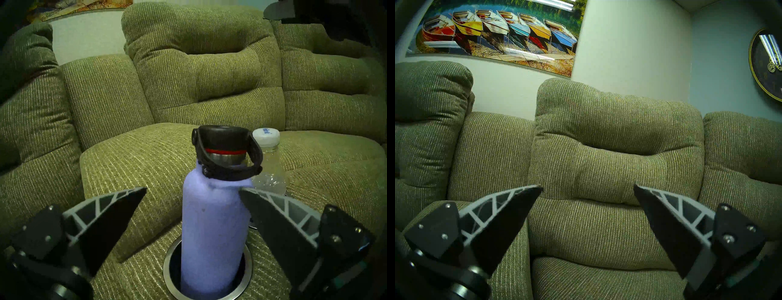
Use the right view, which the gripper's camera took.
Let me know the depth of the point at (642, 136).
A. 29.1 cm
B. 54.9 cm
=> B
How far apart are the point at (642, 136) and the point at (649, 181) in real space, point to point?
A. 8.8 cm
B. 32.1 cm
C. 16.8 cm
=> C
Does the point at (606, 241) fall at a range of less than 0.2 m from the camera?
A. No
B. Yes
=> A
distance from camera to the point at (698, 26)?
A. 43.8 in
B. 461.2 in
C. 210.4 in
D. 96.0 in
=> A
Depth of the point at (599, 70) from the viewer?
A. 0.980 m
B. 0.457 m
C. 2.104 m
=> A
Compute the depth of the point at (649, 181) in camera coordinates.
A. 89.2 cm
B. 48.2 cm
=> B
